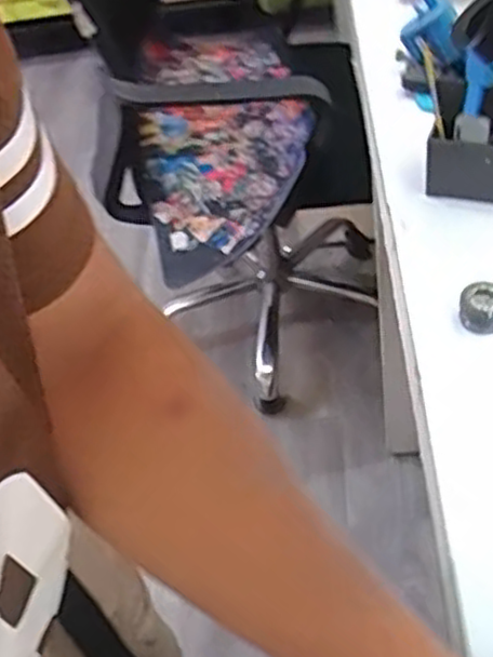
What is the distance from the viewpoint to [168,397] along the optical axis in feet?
1.011

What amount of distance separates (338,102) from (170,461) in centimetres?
88.5

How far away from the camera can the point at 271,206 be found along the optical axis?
115.5cm

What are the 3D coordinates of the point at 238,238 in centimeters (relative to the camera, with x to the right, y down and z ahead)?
(-0.7, -13.1, 114.6)

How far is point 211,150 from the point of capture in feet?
4.117

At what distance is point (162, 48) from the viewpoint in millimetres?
1459

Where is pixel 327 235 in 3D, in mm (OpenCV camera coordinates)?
(197, -217, 1788)

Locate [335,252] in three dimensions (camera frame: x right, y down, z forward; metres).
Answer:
(0.219, -0.178, 1.792)

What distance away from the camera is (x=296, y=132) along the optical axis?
1.254 metres

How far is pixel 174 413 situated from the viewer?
307mm

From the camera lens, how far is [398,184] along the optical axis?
2.383 feet

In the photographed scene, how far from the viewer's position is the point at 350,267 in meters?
1.794

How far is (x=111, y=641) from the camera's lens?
54.2 cm
